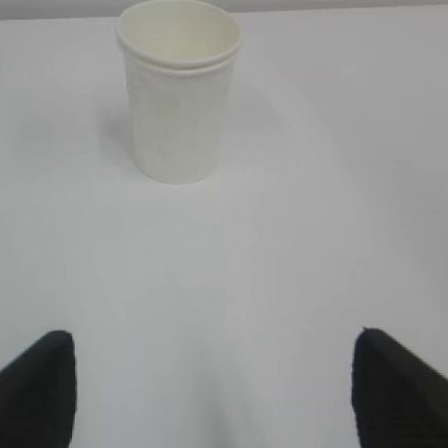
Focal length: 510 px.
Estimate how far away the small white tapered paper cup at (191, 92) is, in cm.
27.5
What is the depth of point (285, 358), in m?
0.231
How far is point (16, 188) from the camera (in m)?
0.302
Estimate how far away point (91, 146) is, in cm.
33.6
